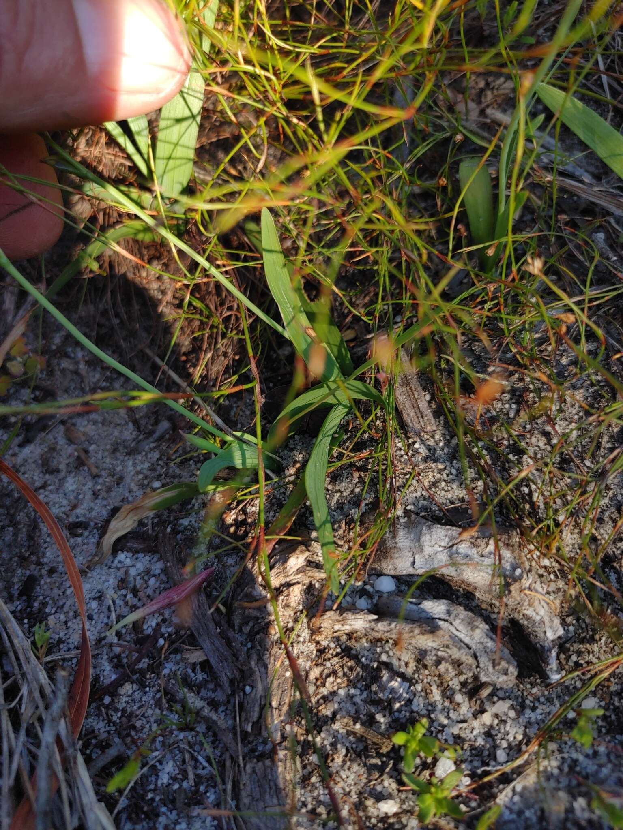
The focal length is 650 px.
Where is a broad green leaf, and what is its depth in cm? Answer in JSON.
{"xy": [318, 491], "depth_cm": 13.9}
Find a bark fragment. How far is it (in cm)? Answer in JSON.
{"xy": [480, 575], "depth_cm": 13.7}
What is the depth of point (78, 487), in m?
0.164
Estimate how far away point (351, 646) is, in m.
0.139
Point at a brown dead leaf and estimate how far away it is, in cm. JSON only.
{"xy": [139, 514], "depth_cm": 15.6}
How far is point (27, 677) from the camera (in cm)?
13.5
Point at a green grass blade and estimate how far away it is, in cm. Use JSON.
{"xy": [163, 233], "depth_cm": 14.1}
